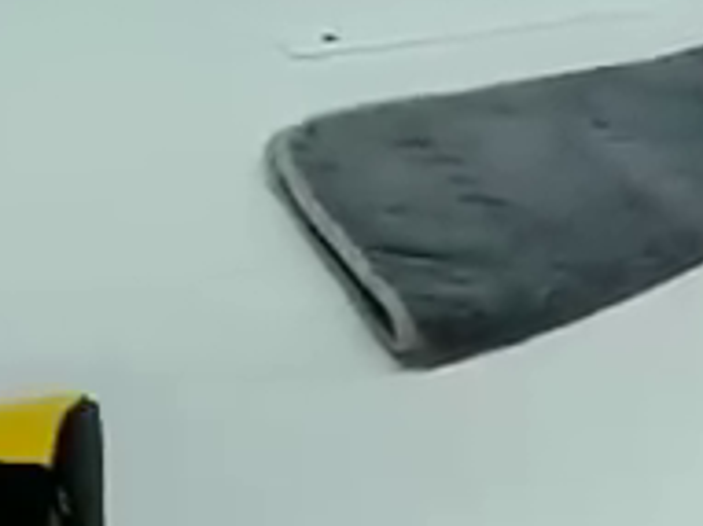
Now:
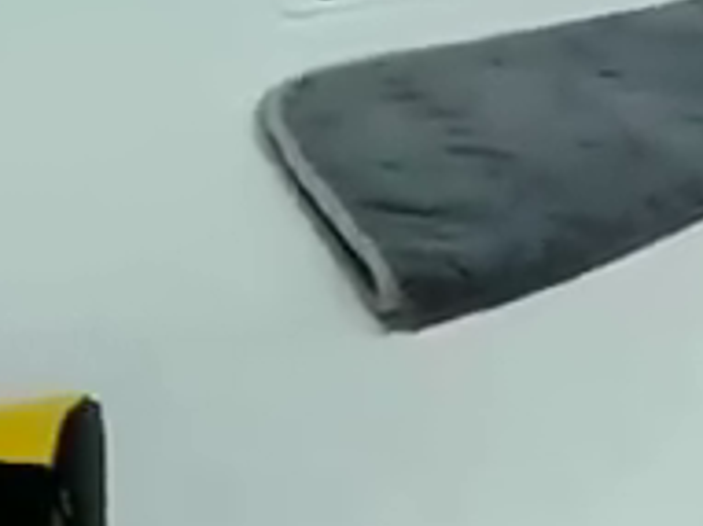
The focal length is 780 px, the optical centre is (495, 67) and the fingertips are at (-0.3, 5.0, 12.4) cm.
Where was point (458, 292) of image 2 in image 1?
[469, 333]
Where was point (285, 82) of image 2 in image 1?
[294, 126]
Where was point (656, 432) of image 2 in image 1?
[658, 467]
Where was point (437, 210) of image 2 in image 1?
[444, 254]
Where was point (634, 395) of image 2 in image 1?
[636, 432]
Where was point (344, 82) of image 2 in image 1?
[351, 127]
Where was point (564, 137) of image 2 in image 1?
[564, 186]
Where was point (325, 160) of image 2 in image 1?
[337, 203]
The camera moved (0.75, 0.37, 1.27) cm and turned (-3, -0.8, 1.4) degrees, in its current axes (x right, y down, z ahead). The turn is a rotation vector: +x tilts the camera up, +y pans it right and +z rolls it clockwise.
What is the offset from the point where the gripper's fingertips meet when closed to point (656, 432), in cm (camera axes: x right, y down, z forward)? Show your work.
Match in image 1: (658, 467)
Lens distortion: too large to triangulate
Depth ≈ 19.4 cm
Right of the camera ≈ 4.4 cm
Down from the camera ≈ 10.0 cm
From the fingertips = (right, down, depth) − fingertips = (4.4, 10.0, 19.4) − (-0.3, 5.0, 12.4) = (4.7, 5.0, 7.0) cm
Between the fingers? no
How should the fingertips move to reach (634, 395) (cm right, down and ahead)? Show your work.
Match in image 1: (636, 432)
Lens distortion: too large to triangulate
Depth ≈ 20.8 cm
Right of the camera ≈ 4.0 cm
Down from the camera ≈ 9.5 cm
From the fingertips = (right, down, depth) − fingertips = (4.0, 9.5, 20.8) − (-0.3, 5.0, 12.4) = (4.3, 4.5, 8.4) cm
Between the fingers? no
